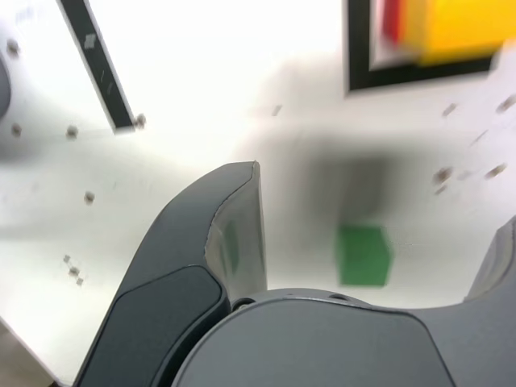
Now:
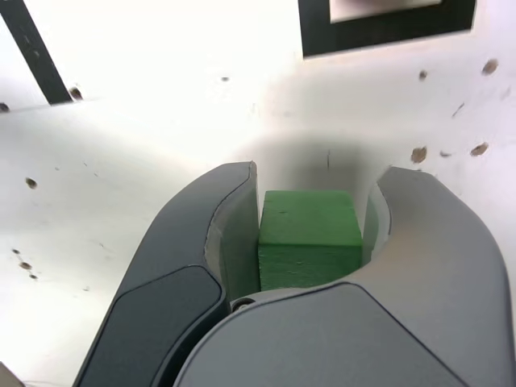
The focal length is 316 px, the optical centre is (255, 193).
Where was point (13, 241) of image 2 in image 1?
[66, 249]
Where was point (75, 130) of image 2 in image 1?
[135, 153]
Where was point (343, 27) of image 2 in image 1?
[382, 72]
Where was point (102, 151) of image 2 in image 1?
[158, 171]
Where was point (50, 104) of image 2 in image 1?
[115, 131]
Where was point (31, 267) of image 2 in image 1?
[79, 272]
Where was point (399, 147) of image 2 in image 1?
[424, 170]
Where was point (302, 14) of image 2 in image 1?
[347, 60]
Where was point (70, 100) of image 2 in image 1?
[133, 128]
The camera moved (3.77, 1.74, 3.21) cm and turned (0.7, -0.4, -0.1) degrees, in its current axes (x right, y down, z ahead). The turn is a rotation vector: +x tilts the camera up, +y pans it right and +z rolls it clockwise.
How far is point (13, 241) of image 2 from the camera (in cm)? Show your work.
Match in image 1: (66, 249)
Lens distortion: small
With the camera's turn undone = (66, 249) rotated by (-0.7, 0.4, 0.1) degrees = (68, 252)
Parallax in x = 68 − 13 = 55 px
Pixels from centre = 68 − 255 = -187 px
Depth = (focal length × move right − pixels from centre × move ahead) ÷ parallax = (316 × 3.77 − (-187) × 3.21) ÷ 55 = (1191.32 − (-600.27)) ÷ 55 = 1791.59 ÷ 55 = 32.6 cm
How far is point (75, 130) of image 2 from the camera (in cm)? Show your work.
Match in image 1: (135, 153)
Lens distortion: small
With the camera's turn undone = (135, 153) rotated by (-0.7, 0.4, 0.1) degrees = (138, 157)
Parallax in x = 138 − 75 = 63 px
Pixels from centre = 138 − 255 = -117 px
Depth = (focal length × move right − pixels from centre × move ahead) ÷ parallax = (316 × 3.77 − (-117) × 3.21) ÷ 63 = (1191.32 − (-375.57)) ÷ 63 = 1566.89 ÷ 63 = 24.9 cm
